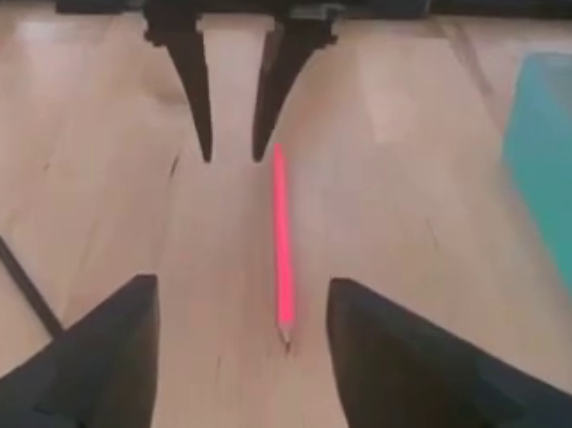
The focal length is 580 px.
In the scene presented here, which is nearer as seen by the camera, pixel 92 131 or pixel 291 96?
pixel 92 131

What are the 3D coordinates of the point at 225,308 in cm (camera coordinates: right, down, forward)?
(-3.3, 5.1, 31.1)

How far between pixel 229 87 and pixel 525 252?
0.847ft

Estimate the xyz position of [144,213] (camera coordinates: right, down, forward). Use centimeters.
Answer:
(-9.1, -0.1, 36.0)

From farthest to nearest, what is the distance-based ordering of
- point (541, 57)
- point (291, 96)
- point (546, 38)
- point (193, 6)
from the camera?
1. point (546, 38)
2. point (291, 96)
3. point (541, 57)
4. point (193, 6)

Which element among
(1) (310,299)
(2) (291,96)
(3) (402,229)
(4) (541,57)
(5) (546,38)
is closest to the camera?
(1) (310,299)

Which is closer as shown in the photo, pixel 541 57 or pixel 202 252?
pixel 202 252

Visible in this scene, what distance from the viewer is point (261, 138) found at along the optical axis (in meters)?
0.33

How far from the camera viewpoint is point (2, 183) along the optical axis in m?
0.37

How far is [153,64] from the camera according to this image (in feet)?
1.69

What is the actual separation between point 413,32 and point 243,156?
11.05 inches

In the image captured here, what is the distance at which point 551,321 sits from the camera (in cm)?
33.2

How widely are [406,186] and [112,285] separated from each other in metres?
0.21

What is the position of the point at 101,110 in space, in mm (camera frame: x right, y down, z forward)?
(-148, -83, 447)

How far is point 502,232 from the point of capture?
0.38 metres

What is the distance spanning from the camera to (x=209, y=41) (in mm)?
556

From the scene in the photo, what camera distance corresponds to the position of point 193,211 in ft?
1.20

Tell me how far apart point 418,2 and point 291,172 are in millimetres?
147

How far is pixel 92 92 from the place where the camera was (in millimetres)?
467

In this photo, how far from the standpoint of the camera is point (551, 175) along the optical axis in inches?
14.72

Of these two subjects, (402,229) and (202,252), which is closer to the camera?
(202,252)

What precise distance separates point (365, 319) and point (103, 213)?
0.30m

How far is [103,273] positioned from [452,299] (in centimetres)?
19.5
